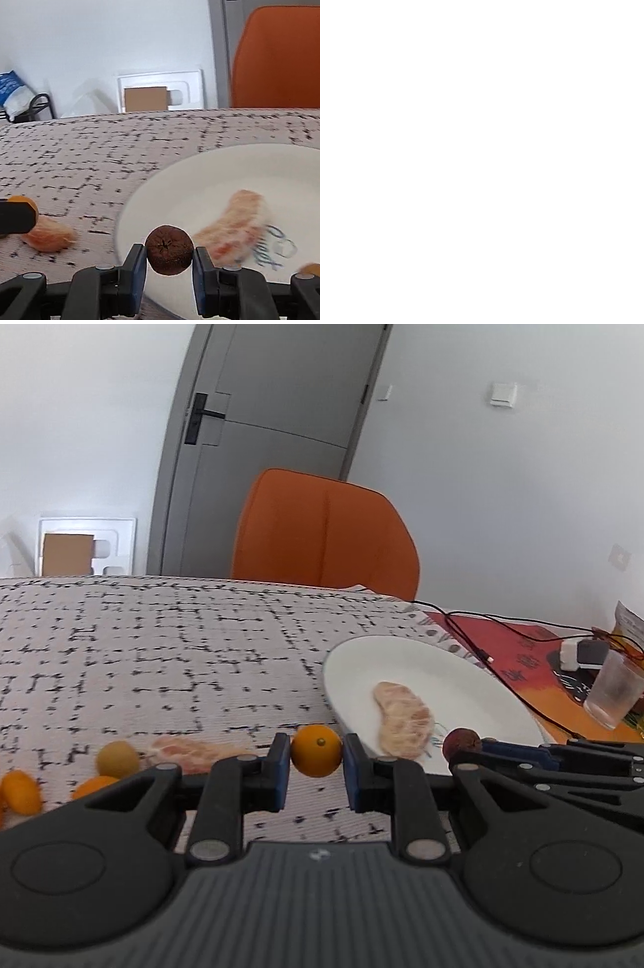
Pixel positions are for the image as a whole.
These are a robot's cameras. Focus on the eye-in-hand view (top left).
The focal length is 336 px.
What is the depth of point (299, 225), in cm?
24.2
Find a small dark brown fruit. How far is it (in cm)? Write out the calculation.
Pixel: (169, 249)
Edge pixels: (165, 225), (174, 275)
Apparent span = √((174 - 165)² + (275 - 225)²) = 51 px
Physical span ≈ 2.1 cm
Depth = focal length × physical span / apparent span = 336 × 2.1 / 51 = 13.8 cm
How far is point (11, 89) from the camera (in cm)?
177.8
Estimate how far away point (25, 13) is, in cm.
169.6
